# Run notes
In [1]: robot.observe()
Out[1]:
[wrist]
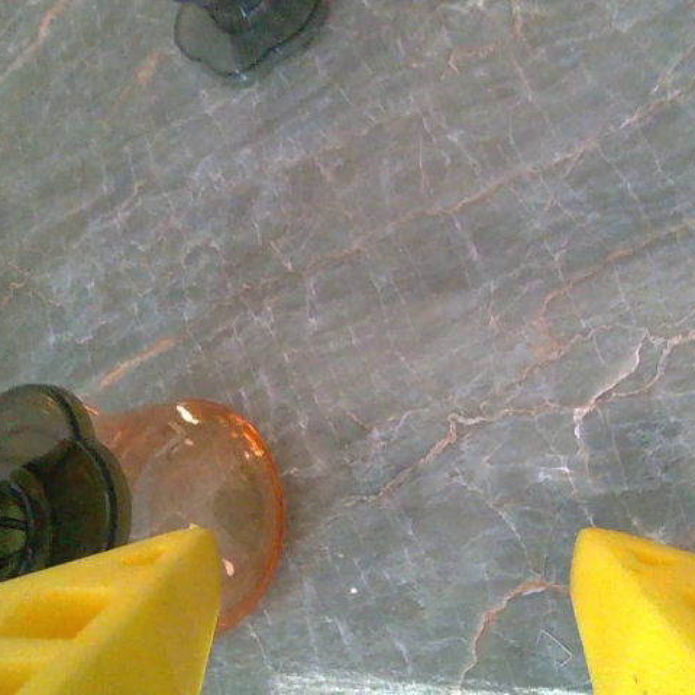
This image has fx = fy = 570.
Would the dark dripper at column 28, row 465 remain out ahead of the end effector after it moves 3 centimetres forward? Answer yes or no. yes
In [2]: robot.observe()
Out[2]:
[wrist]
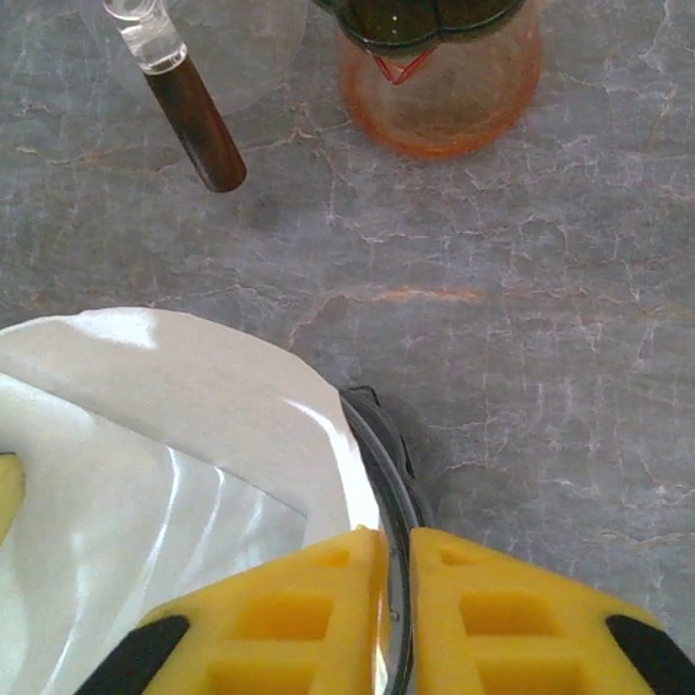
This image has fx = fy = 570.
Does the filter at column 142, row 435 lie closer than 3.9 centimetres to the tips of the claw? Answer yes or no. no
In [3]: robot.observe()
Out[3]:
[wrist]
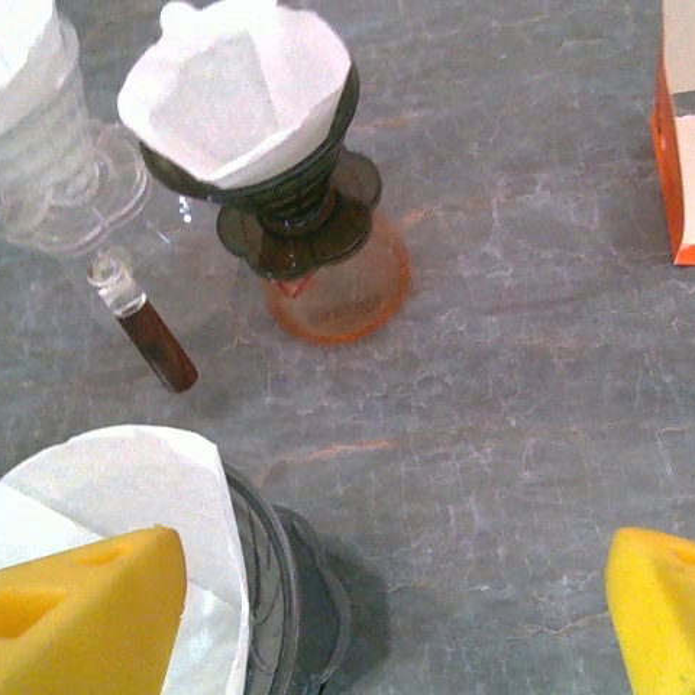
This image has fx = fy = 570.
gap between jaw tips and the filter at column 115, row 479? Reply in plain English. approx 11.9 centimetres
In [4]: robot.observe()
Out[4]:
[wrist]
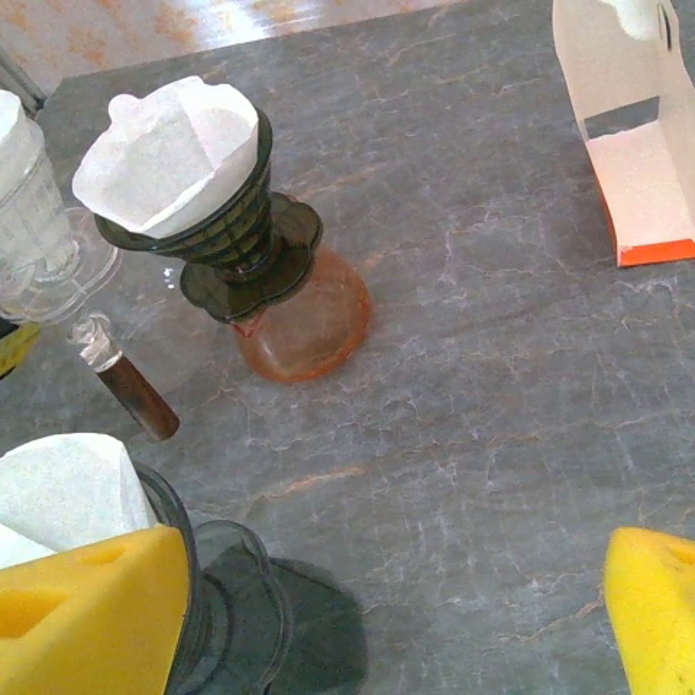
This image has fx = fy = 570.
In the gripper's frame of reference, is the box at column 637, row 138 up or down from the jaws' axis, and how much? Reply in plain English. You need 2.6 centimetres up.
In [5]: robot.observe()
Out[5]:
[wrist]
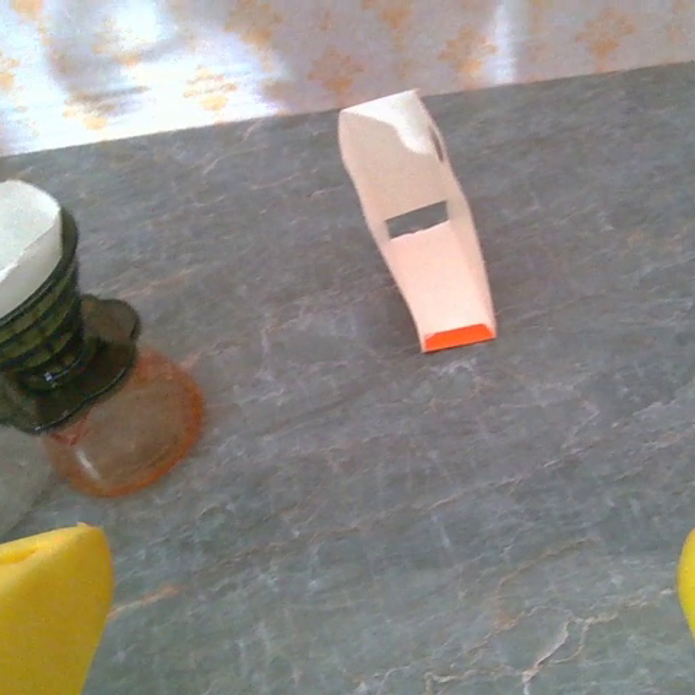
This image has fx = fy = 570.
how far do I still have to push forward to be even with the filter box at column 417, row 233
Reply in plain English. About 40.3 centimetres, forward only.
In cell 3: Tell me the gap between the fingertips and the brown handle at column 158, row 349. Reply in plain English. I estimate 27.8 centimetres.
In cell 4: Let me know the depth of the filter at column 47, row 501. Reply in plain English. Approximately 19.5 centimetres.
